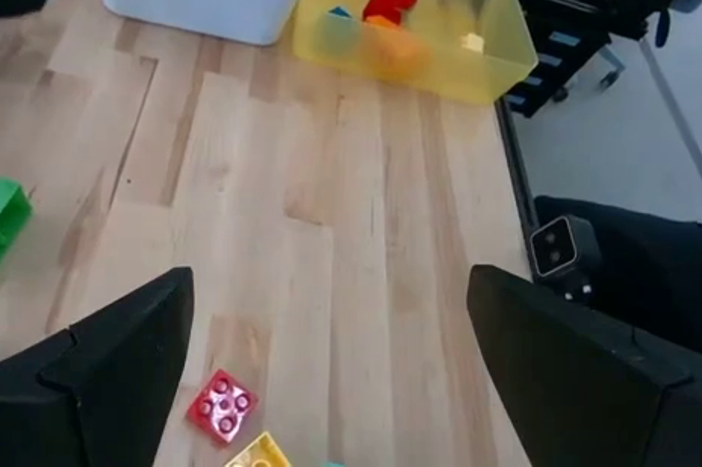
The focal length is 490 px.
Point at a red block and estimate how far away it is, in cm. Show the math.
Pixel: (218, 411)
Opposite edges: (202, 392), (241, 421)
Size in the image = √((241 − 202)² + (421 − 392)²) = 49 px
True size ≈ 2.9 cm
Depth = focal length × true size / size in the image = 490 × 2.9 / 49 = 29.0 cm
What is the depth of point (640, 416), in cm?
6.1
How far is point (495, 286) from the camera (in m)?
0.095
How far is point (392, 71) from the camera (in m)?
0.509
